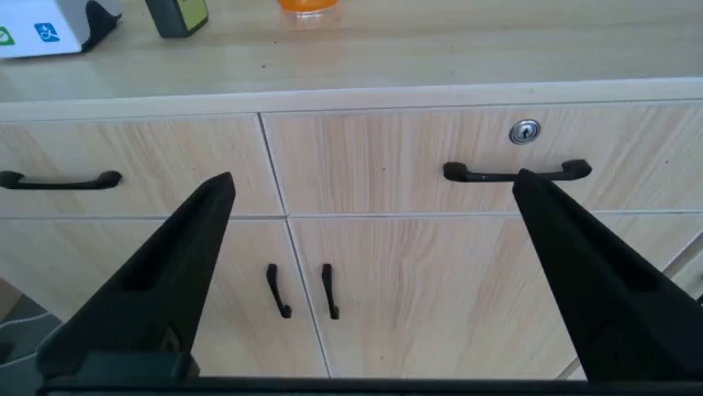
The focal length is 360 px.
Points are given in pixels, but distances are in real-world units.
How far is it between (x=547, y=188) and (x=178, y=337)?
111 mm

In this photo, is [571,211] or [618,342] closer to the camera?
[618,342]

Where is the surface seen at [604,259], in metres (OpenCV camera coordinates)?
(0.063, 0.014, 0.086)

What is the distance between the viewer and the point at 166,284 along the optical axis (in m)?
0.078

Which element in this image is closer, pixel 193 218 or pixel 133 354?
pixel 133 354

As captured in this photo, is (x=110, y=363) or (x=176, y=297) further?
(x=176, y=297)

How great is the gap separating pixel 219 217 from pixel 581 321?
103mm

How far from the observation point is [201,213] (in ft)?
0.332

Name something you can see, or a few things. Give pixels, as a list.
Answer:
- orange bottle [304,4]

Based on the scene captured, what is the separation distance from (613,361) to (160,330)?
0.312ft

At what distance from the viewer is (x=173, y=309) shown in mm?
78

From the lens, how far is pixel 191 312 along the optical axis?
8.8 cm

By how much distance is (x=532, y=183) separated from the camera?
0.116 m

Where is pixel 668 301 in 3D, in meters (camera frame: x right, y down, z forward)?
(0.065, 0.021, 0.071)

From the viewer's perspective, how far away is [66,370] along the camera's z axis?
6.0 centimetres

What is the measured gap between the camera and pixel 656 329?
6.5cm

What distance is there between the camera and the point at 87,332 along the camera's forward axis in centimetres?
6.6

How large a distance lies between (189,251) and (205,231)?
1.2 centimetres
